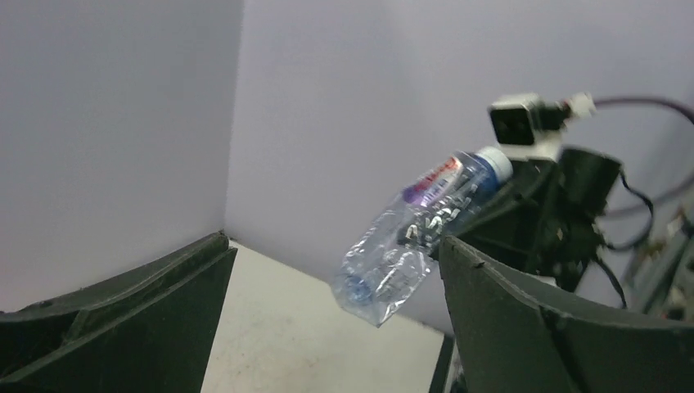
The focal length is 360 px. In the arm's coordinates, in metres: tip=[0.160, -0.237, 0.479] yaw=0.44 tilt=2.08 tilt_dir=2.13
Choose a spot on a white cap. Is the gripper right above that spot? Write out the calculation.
White cap: at (490, 153)
Where the gripper would land: below the picture
Error right in the picture: about 0.127 m
Error up in the picture: about 0.168 m
Picture right, in the arm's axes = (cos(yaw), sin(yaw)) = (cos(0.44), sin(0.44)) = (0.905, 0.426)
Picture up, in the arm's axes = (-sin(yaw), cos(yaw)) = (-0.426, 0.905)
Move = error right * picture right + error up * picture up = 0.127 * (0.905, 0.426) + 0.168 * (-0.426, 0.905) = (0.043, 0.206) m
New position = tip + move = (0.160, -0.237) + (0.043, 0.206) = (0.203, -0.031) m
Length of the move = sqrt(0.043^2 + 0.206^2) = 0.210 m
Lined up (within 0.02 m)? 0.210 >= 0.02, so no
